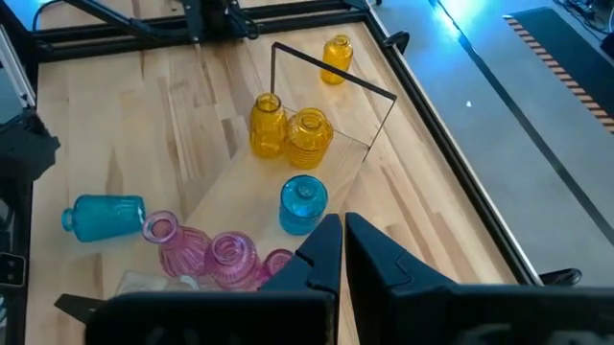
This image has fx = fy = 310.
Depth of the spot at column 382, row 322 from the viewer (inches)? Tell me briefly.
Answer: Depth: 2.5 inches.
Is the spot at column 59, row 164 nearer to the camera than the spot at column 364, row 262, or the other way round? Tell me briefly.
Answer: The spot at column 364, row 262 is closer to the camera.
Along the viewing direction, how far away is the spot at column 399, row 67 (inches)? Tell me briefly.
Answer: I'd estimate 28.3 inches.
Tell me how far into the scene the spot at column 135, row 239 sits, measured from the camera. Report lengths in inches. Tell me briefly.
Answer: Looks like 19.1 inches.
